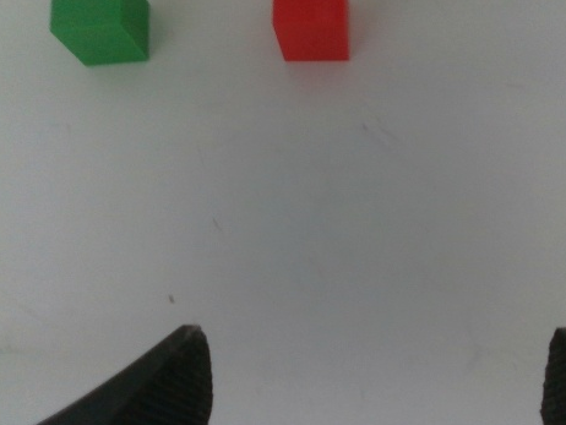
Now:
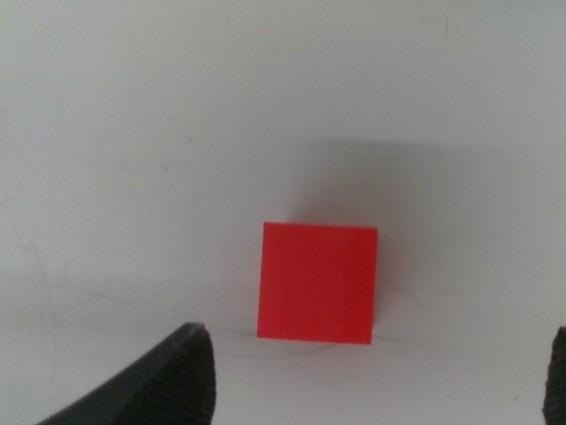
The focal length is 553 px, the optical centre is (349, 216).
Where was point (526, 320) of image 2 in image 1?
[122, 323]
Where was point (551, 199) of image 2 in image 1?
[143, 234]
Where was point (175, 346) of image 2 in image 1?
on the gripper
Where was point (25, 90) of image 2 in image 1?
out of view
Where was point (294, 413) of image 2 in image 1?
out of view
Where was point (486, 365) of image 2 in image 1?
[92, 359]
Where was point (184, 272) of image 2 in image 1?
out of view
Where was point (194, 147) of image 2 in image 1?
out of view
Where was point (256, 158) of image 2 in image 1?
out of view
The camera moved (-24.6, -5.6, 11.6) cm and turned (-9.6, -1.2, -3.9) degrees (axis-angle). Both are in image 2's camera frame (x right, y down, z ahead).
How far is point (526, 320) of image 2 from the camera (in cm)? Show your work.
In image 1: (122, 323)
Lens distortion: small
With the camera's turn undone = (122, 323) rotated by (9.6, 1.2, 3.9) degrees = (135, 214)
Parallax in x = 135 - 526 = -391 px
Pixels from centre = 135 - 349 = -214 px
Depth = (focal length × move right - pixels from centre × move ahead) / parallax = (553 × (-24.6) - (-214) × 11.6) / (-391) = (-13603.8 - (-2482.4)) / (-391) = -11121.4 / (-391) = 28.4 cm
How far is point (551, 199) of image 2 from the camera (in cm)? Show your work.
In image 1: (143, 234)
Lens distortion: small
With the camera's turn undone = (143, 234) rotated by (9.6, 1.2, 3.9) degrees = (156, 127)
Parallax in x = 156 - 551 = -395 px
Pixels from centre = 156 - 349 = -193 px
Depth = (focal length × move right - pixels from centre × move ahead) / parallax = (553 × (-24.6) - (-193) × 11.6) / (-395) = (-13603.8 - (-2238.8)) / (-395) = -11365 / (-395) = 28.8 cm
